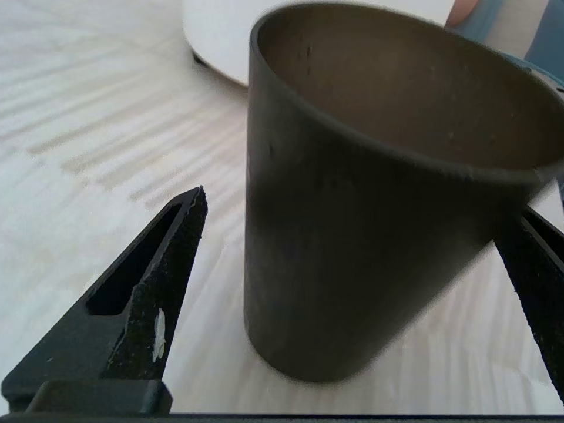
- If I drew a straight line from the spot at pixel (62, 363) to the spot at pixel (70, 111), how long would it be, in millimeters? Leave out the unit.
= 232
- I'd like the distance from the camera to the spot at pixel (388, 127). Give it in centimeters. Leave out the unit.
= 12.8
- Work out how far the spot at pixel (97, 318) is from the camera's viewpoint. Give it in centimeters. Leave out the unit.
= 7.9
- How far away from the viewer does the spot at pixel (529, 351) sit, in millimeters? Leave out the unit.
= 173
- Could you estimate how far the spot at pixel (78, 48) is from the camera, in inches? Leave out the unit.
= 12.8
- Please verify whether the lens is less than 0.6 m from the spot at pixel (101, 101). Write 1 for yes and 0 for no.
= 1
